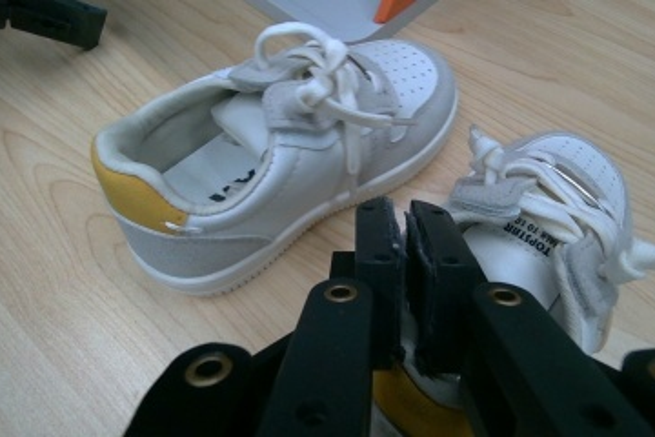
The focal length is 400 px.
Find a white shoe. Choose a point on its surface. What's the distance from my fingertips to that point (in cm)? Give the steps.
Where the fingertips would meet: pixel (398, 241), depth ≈ 11.2 cm
White shoe: pixel (288, 137), depth ≈ 13.1 cm
Forward = object depth - fingertip depth = 13.1 - 11.2 = 1.9 cm
Right of the fingertips ≈ -3.5 cm
Down from the fingertips ≈ -3.3 cm
Total distance = √(forward² + right² + down²) = √(1.9² + (-3.5)² + (-3.3)²) = 5.2 cm
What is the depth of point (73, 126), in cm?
20.4
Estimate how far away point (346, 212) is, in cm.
18.8
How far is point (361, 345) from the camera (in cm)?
6.0
